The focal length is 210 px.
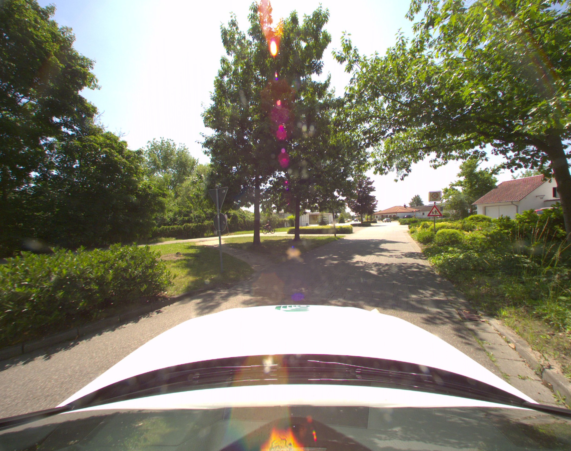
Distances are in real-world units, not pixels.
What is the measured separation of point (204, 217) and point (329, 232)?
15400mm

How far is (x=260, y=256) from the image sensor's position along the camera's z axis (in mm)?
10103

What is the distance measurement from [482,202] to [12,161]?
3893 cm

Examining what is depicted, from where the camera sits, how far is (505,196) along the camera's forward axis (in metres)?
22.8

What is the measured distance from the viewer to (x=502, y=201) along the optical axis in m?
22.9

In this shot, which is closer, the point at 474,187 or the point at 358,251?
the point at 358,251

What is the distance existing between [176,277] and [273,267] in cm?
347

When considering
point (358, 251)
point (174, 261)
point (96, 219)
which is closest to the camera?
point (174, 261)

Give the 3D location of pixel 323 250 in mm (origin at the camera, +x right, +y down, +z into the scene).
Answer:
(1830, 1360, 11358)

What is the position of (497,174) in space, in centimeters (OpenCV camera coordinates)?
(2706, -641, 2780)

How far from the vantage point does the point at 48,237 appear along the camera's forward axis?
39.7 ft

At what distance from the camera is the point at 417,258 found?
8029mm

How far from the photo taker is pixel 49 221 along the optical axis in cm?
1204

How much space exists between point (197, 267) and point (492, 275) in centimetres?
842

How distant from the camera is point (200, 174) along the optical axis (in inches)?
420

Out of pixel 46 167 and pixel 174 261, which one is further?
pixel 46 167

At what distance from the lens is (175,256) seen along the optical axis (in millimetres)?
9639

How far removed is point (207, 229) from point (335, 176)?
18.6 metres

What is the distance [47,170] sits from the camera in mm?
12423

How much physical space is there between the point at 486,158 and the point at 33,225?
2420cm

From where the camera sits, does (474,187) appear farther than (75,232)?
Yes

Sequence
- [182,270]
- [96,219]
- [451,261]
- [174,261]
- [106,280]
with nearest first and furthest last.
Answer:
[106,280] → [451,261] → [182,270] → [174,261] → [96,219]

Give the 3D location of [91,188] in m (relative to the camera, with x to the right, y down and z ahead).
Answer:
(-12.39, -2.20, 13.35)
